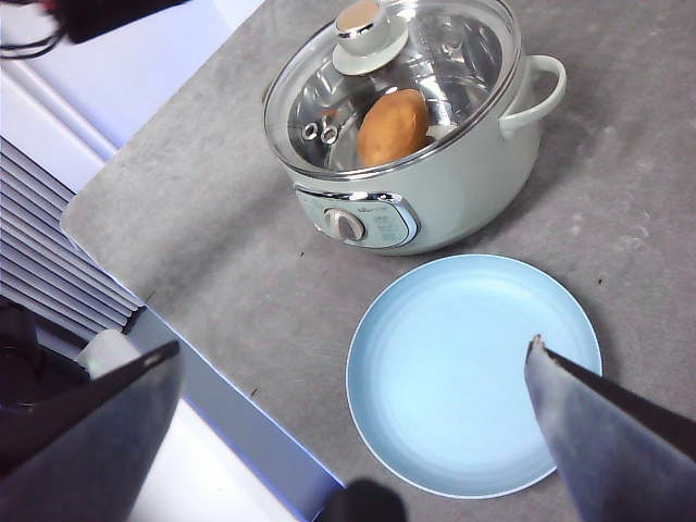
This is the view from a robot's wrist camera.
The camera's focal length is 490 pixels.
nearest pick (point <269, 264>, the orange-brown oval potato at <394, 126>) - The orange-brown oval potato at <394, 126>
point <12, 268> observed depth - 1.371 m
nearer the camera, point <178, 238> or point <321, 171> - Point <321, 171>
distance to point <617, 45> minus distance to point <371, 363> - 0.101 m
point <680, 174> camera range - 0.431 m
